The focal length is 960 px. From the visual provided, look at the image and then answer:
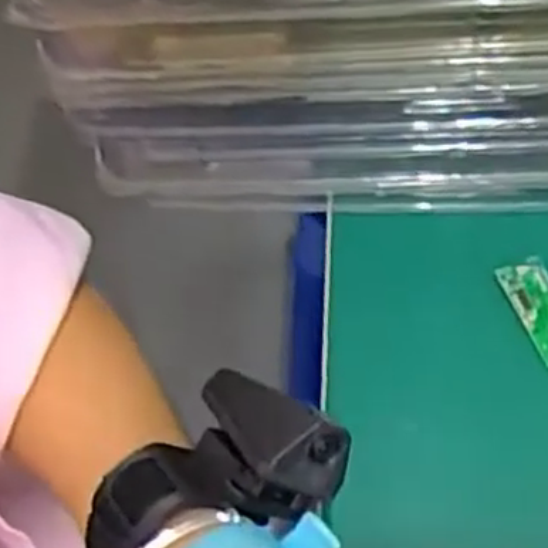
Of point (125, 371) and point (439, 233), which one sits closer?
point (125, 371)

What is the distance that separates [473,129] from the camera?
0.430 meters

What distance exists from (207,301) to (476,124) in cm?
40.2

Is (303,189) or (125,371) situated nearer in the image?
(125,371)

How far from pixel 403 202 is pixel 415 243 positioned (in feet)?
0.069

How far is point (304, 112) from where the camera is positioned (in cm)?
42.7

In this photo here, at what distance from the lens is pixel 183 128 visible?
0.441m

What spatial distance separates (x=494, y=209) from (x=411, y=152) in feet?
0.183

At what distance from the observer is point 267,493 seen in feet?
1.107

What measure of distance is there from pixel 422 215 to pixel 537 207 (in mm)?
57

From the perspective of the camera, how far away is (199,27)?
1.291 feet

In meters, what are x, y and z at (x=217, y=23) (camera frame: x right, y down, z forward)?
(-0.021, -0.098, 0.392)

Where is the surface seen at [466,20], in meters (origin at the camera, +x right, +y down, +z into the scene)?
(0.076, -0.099, 0.380)

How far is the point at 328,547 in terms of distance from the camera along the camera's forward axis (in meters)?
0.344

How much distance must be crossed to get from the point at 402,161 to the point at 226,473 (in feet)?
0.590

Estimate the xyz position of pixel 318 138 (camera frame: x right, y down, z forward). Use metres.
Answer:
(0.021, -0.060, 0.438)

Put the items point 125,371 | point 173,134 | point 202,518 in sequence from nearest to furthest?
point 202,518, point 125,371, point 173,134

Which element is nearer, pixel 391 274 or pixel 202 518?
pixel 202 518

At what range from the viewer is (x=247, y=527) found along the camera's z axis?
330mm

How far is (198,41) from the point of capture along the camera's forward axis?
0.398 metres

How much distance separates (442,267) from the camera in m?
0.462

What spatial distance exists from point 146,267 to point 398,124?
15.79 inches

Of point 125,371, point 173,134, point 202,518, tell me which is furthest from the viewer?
point 173,134
